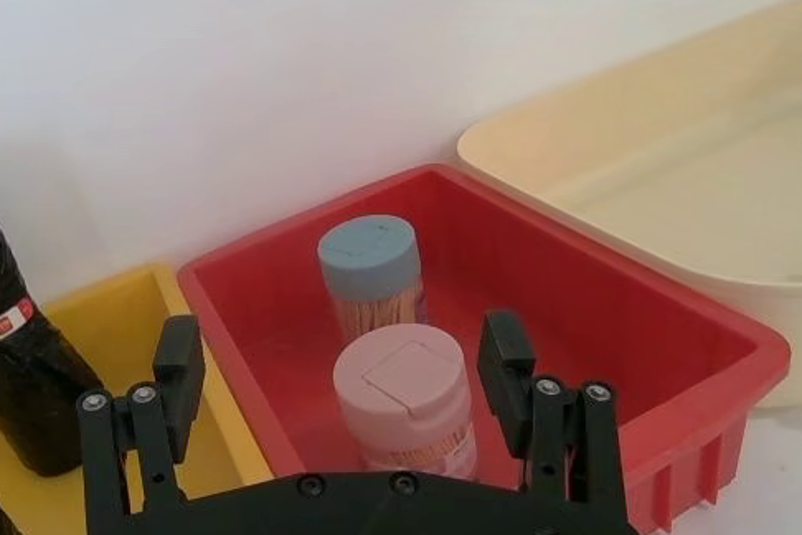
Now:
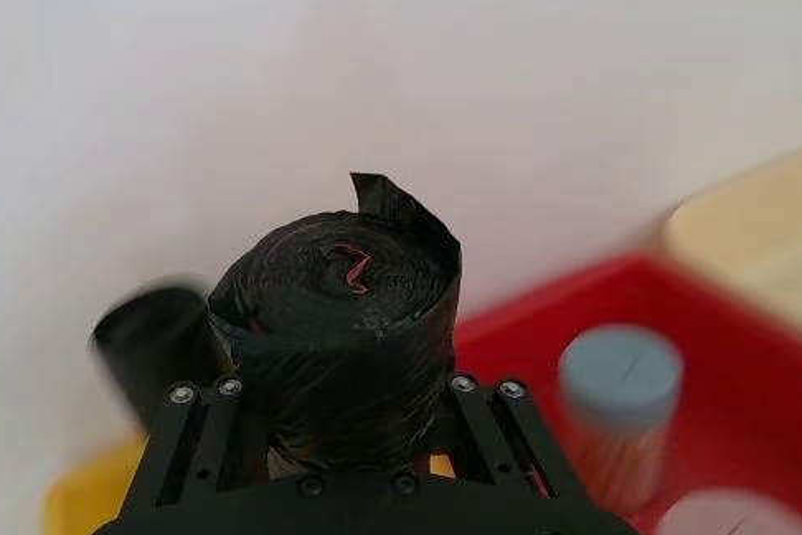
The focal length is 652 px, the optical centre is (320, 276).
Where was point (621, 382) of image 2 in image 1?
[362, 254]
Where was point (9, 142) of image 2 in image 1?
out of view
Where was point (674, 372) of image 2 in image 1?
[408, 243]
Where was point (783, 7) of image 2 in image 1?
out of view
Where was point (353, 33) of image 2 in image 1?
out of view
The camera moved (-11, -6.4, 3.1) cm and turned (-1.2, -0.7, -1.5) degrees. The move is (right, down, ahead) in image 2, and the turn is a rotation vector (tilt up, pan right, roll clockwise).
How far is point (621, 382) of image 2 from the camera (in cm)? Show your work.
Match in image 1: (362, 254)
Lens distortion: small
Corrected for the turn = (362, 254) rotated by (1.2, 0.7, 1.5) degrees = (371, 242)
Parallax in x = 371 - 621 = -250 px
Pixels from centre = 371 - 320 = 51 px
Depth = (focal length * move right - pixels from centre * move ahead) / parallax = (652 * (-11) - 51 * 3.1) / (-250) = (-7172 - 158.1) / (-250) = -7330.1 / (-250) = 29.3 cm
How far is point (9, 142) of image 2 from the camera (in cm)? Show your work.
Match in image 1: out of view, so can't triangulate
Depth ~ 24.6 cm
